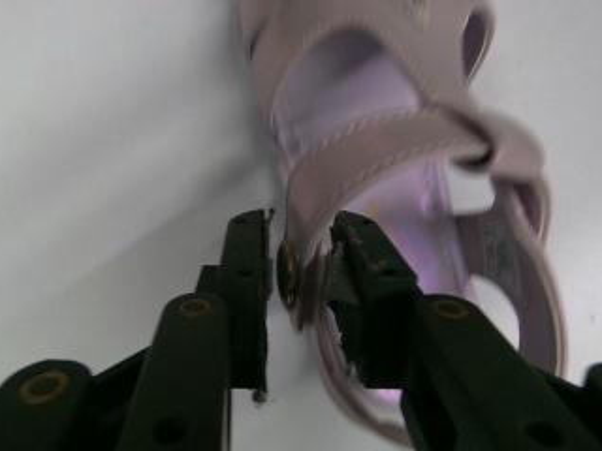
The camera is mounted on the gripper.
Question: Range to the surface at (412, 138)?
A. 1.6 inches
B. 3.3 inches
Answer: B.

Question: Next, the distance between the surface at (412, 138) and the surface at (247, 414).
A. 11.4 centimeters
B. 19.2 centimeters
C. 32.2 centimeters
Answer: A.

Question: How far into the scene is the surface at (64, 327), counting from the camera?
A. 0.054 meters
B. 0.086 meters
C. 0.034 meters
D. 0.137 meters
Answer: D.

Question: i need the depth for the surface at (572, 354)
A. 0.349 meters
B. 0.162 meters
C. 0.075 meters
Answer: B.

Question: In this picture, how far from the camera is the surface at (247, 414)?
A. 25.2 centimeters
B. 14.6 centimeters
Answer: B.

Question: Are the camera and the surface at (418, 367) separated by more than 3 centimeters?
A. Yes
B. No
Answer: A.

